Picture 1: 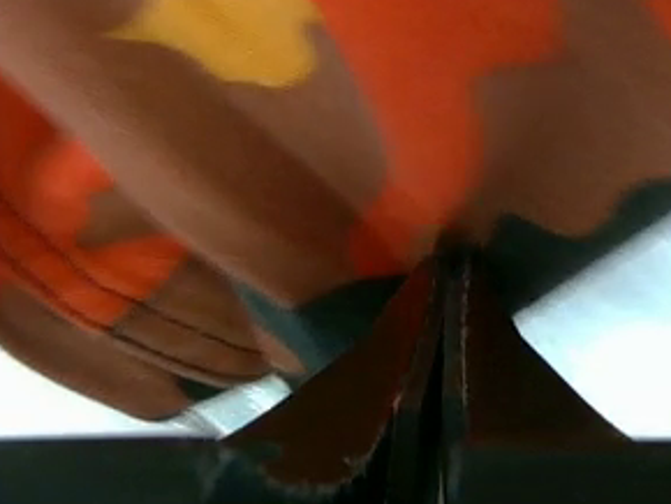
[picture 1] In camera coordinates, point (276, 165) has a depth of fourteen centimetres.
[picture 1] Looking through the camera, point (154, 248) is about sixteen centimetres away.
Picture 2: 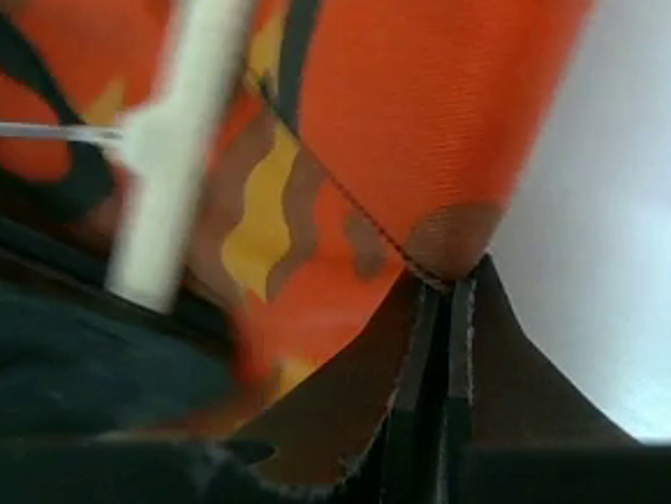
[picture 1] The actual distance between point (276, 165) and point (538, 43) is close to five centimetres.
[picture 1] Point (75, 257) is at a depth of sixteen centimetres.
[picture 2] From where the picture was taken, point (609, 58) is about twenty-three centimetres away.
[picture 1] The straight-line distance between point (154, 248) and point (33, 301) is two centimetres.
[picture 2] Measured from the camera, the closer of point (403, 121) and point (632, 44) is point (403, 121).
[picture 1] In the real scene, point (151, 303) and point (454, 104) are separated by seven centimetres, point to point.
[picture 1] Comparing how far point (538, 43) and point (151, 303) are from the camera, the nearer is point (538, 43).
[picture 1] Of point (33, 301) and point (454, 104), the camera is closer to point (454, 104).
